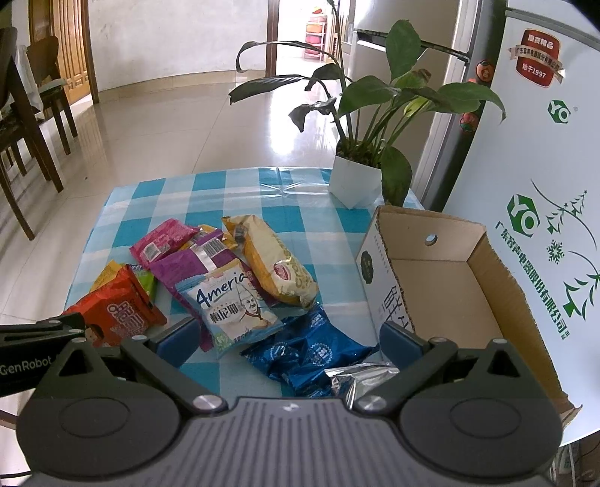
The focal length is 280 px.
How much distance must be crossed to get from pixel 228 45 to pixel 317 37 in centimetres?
234.5

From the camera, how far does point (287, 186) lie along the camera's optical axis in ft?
1.453

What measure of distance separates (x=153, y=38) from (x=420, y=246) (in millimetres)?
2713

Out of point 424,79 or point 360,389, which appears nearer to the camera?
point 360,389

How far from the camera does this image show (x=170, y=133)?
128.1cm

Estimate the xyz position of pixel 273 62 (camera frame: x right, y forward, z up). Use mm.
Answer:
(-158, 2040, 1725)

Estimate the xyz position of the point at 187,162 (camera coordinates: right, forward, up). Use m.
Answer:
(-0.437, 1.075, 0.397)

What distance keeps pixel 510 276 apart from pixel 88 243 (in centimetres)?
60.9

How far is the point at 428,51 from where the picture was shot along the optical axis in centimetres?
35.8

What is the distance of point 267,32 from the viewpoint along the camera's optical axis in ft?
5.932

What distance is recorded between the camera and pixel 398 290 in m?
0.237

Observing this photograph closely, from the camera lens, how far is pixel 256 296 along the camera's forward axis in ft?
0.838

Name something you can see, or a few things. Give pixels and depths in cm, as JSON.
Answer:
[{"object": "pale blue packet", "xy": [234, 305], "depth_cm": 24.3}, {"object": "cardboard box", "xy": [431, 240], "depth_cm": 33.9}, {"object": "dark blue bag", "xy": [311, 356], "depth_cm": 21.4}, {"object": "long yellow bag", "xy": [278, 266], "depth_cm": 25.4}, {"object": "checked tablecloth", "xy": [240, 187], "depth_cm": 43.2}, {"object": "crumpled silver wrapper", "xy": [360, 377], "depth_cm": 18.5}]

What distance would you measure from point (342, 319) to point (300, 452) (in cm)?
25.5

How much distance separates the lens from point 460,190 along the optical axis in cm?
46.0

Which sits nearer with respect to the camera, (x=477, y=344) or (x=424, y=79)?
(x=477, y=344)

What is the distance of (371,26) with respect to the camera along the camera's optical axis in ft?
1.913

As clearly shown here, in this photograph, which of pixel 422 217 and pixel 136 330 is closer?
pixel 136 330
